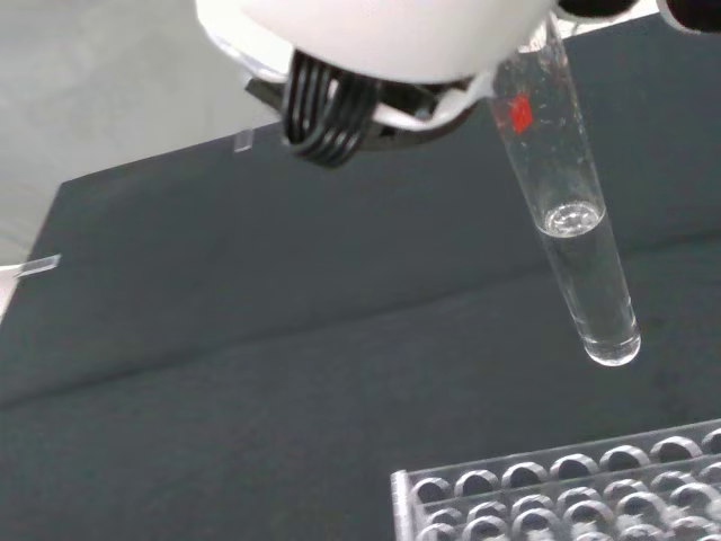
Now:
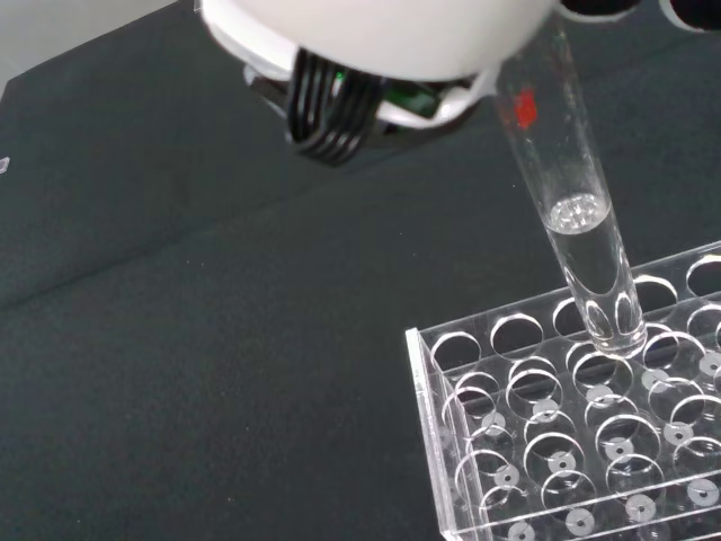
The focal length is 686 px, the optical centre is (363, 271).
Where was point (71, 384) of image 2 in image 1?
[99, 474]
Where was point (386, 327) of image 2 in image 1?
[376, 456]
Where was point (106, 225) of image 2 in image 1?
[141, 332]
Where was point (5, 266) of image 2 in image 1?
[46, 357]
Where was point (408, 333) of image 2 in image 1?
[397, 474]
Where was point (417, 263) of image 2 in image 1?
[406, 403]
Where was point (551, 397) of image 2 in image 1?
[503, 535]
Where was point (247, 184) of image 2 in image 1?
[268, 312]
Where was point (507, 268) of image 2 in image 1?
[478, 419]
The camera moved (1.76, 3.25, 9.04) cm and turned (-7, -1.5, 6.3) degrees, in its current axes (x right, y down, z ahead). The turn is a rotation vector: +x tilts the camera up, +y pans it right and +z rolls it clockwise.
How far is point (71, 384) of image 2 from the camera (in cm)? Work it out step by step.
In image 1: (99, 474)
Lens distortion: small
With the camera's turn undone = (99, 474) rotated by (7, 1.5, -6.3) degrees = (145, 410)
Parallax in x = 145 - 71 = 74 px
Pixels from centre = 145 - 363 = -218 px
Depth = (focal length * move right - pixels from centre * move ahead) / parallax = (686 * 1.76 - (-218) * 9.04) / 74 = (1207.36 - (-1970.72)) / 74 = 3178.08 / 74 = 42.9 cm
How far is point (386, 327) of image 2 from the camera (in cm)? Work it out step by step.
In image 1: (376, 456)
Lens distortion: small
With the camera's turn undone = (376, 456) rotated by (7, 1.5, -6.3) degrees = (409, 365)
Parallax in y = 365 - 327 = 38 px
Pixels from centre = 365 - 271 = 94 px
Depth = (focal length * move down - pixels from centre * move ahead) / parallax = (686 * 3.25 - 94 * 9.04) / 38 = (2229.5 - 849.76) / 38 = 1379.74 / 38 = 36.3 cm
